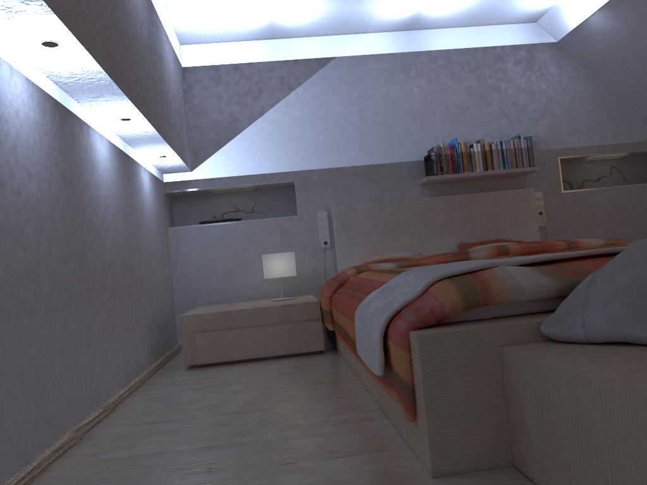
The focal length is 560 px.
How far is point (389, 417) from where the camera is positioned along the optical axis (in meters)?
1.92

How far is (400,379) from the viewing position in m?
1.51

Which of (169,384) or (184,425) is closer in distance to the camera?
(184,425)

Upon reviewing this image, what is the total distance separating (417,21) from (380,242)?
1774mm

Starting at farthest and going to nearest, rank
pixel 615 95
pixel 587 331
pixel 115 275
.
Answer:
pixel 615 95, pixel 115 275, pixel 587 331

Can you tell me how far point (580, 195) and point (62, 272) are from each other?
4.05 meters

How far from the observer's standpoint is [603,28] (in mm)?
4220

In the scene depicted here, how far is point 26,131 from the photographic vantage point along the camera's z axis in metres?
1.91

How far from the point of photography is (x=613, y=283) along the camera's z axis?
1391mm

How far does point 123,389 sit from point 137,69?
156 cm

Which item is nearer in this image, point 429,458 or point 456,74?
point 429,458

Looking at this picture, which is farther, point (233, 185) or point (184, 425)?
point (233, 185)

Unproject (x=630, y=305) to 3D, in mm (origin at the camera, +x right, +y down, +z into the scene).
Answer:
(709, 146, 1292)

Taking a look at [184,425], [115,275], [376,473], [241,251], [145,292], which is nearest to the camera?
[376,473]

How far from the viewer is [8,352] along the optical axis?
163 centimetres

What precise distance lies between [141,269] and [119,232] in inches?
18.3

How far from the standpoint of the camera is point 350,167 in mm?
4497

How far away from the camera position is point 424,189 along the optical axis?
4.54 m

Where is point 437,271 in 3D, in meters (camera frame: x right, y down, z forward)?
(0.36, 0.09, 1.76)

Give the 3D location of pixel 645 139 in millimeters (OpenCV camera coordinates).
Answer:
(2714, -866, 4724)

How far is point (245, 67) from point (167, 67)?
0.91 metres

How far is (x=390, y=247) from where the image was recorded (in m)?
4.39

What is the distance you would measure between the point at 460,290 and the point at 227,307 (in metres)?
2.43
